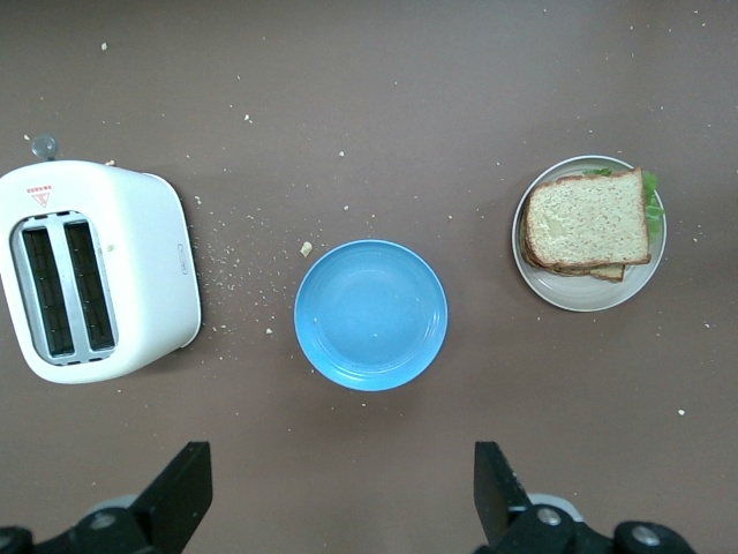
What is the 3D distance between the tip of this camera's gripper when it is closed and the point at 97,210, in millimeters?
387

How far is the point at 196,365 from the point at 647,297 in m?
0.617

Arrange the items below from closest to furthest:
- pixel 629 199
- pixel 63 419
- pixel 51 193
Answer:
pixel 51 193 → pixel 629 199 → pixel 63 419

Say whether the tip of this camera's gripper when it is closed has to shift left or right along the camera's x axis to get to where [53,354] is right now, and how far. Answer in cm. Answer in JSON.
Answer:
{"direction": "left", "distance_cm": 31.1}

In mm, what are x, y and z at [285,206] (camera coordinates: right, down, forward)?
(-115, -100, 585)

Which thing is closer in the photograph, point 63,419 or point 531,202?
point 531,202

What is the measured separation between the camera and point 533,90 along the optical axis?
0.569 m

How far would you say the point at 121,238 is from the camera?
17.06 inches

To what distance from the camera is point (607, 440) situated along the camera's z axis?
2.021 feet

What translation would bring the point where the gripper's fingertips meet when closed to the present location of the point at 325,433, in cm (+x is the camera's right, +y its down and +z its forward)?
(-5.5, 14.7, 45.4)

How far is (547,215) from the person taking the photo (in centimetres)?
52.6

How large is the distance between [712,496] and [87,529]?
79.2cm

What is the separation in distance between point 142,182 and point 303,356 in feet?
0.949

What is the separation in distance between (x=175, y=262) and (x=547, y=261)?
441mm

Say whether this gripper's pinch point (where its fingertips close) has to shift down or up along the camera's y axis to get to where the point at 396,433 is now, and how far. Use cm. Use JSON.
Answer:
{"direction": "down", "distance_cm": 14.7}

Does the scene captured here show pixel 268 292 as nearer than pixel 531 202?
No

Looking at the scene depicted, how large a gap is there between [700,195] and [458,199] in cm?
31.9

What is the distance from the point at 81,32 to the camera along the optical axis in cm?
56.3

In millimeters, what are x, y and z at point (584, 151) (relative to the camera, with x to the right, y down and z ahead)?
(274, -169, 577)

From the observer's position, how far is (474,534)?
2.074 ft

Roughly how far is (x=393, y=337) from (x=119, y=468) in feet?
1.411

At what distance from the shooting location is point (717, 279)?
1.943ft

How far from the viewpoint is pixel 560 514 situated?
10.3cm

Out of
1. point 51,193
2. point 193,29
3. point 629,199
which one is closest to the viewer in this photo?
point 51,193

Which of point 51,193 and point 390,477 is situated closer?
point 51,193

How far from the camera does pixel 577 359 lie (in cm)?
60.5

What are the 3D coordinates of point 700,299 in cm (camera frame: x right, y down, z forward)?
(44.0, 2.3, 59.5)
